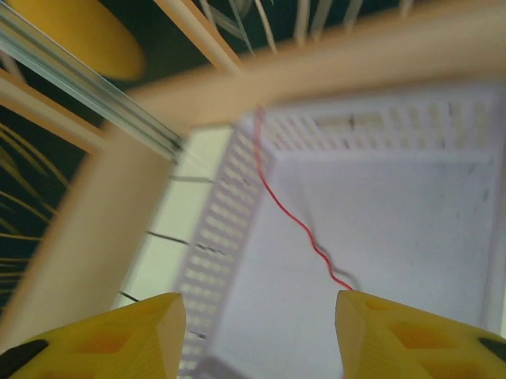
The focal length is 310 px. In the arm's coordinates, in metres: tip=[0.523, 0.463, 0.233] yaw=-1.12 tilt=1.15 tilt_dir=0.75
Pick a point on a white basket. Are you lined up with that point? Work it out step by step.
White basket: at (390, 175)
Spot straight below the gripper: (412, 364)
Offset right in the picture ≈ 0.027 m (measured parallel to the ground, though from here the point appears left of the landing spot)
Offset up in the picture ≈ 0.163 m
Picture right, in the arm's axes = (cos(yaw), sin(yaw)) = (cos(-1.12), sin(-1.12)) = (0.436, -0.900)
Picture up, in the arm's axes = (-sin(yaw), cos(yaw)) = (0.900, 0.436)
Move = offset right * picture right + offset up * picture up = 0.027 * (0.436, -0.900) + 0.163 * (0.900, 0.436) = (0.158, 0.047) m
Goal = tip + move = (0.523, 0.463) + (0.158, 0.047) = (0.681, 0.510) m
Distance to move = sqrt(0.158^2 + 0.047^2) = 0.165 m
Lined up (within 0.02 m)? 0.165 >= 0.02, so no
